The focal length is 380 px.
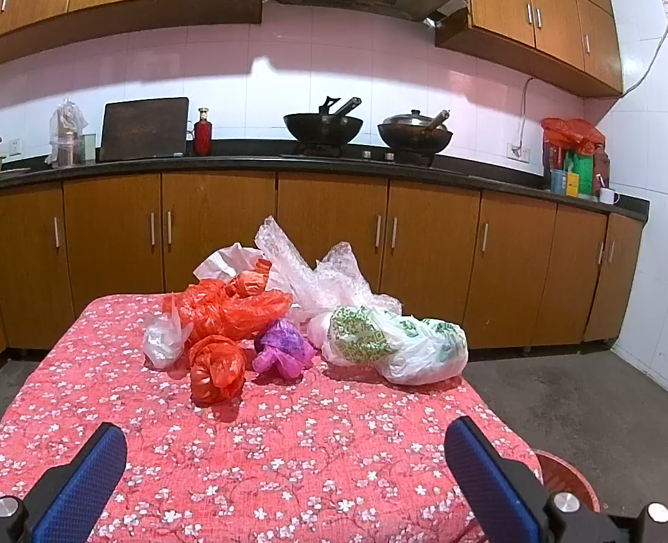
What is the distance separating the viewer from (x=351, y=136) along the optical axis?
146.2 centimetres

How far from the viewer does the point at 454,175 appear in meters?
1.330

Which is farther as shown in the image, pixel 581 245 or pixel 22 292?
pixel 581 245

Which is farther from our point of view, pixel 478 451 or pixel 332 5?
pixel 332 5

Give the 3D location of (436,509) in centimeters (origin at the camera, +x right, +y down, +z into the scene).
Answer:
(8.8, 18.4, 25.5)

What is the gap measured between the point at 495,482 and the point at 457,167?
6.569ft

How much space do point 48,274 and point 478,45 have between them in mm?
2150

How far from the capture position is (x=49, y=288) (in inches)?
44.30

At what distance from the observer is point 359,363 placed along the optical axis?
1.429 ft

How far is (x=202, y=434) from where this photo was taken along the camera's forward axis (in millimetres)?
314

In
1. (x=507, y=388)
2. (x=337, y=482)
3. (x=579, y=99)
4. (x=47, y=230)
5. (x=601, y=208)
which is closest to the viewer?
(x=337, y=482)

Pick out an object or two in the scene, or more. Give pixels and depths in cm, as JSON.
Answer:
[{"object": "red bag ball", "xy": [216, 368], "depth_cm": 33.3}, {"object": "white-and-green bag", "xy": [397, 345], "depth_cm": 42.4}, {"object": "small white bag", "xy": [165, 339], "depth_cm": 42.2}, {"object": "red flowered cloth", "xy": [263, 488], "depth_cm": 26.2}, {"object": "purple bag", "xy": [283, 348], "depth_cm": 41.2}]

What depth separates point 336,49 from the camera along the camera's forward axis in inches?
64.89

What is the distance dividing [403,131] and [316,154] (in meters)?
0.362

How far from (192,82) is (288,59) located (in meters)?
0.462

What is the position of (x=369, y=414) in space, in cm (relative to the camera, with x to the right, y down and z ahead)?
(3.9, 14.5, 37.4)

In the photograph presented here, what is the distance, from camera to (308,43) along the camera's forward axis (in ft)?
5.302

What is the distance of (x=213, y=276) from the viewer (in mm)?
600
